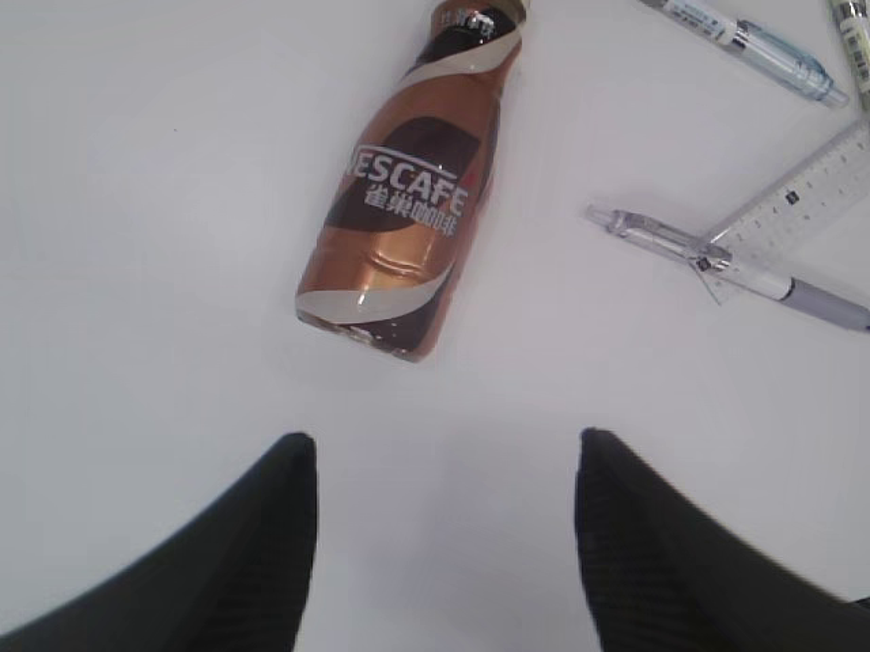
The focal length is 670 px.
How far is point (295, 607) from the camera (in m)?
0.106
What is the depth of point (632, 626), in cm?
9.2
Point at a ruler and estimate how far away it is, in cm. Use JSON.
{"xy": [817, 193], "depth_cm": 29.9}
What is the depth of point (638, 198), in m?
0.305
